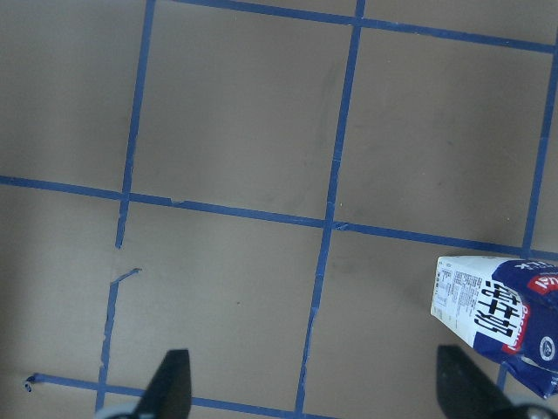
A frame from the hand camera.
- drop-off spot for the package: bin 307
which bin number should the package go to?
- bin 307
- Which one is deeper in the image, the spot near x=501, y=310 or the spot at pixel x=182, y=35? Answer in a sentence.
- Comparing the spot near x=501, y=310 and the spot at pixel x=182, y=35, the more distant object is the spot at pixel x=182, y=35.
- what depth is the spot at pixel x=309, y=121 at
Answer in a sentence.
- The spot at pixel x=309, y=121 sits 476mm from the camera.
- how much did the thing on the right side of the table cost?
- can't tell from the photo
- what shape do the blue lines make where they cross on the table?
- they make a grid of roughly rectangular cells.
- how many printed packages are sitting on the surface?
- there is one, over at the right edge.
